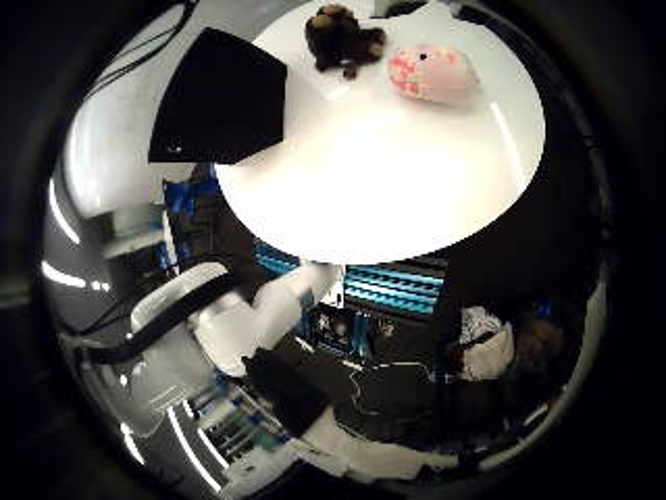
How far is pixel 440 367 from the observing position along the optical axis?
2.202 feet

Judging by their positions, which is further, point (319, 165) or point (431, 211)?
point (319, 165)

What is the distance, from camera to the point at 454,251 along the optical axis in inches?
30.86

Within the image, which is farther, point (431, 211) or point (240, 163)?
point (240, 163)

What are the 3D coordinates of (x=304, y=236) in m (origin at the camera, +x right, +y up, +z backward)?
(-0.062, 0.024, -0.363)

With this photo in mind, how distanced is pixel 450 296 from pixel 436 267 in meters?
0.801

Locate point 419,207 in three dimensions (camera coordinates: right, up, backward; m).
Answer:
(0.148, 0.066, -0.237)

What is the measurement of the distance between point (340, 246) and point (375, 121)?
25.5cm

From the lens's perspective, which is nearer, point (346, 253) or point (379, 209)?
point (379, 209)

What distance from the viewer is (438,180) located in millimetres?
211

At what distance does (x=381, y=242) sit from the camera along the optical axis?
0.282m

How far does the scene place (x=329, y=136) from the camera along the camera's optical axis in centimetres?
27.9

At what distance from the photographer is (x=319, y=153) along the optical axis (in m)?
0.299

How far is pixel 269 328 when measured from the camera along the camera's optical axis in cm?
21.6

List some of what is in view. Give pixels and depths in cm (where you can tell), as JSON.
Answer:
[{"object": "pink plush toy", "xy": [433, 73]}, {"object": "round white table", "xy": [396, 176], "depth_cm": 24.3}, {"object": "black container", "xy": [223, 98]}, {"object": "dark brown plush toy", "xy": [344, 40]}]

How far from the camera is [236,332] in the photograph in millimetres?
175

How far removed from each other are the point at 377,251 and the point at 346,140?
0.223 metres

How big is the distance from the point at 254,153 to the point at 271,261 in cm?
36.0
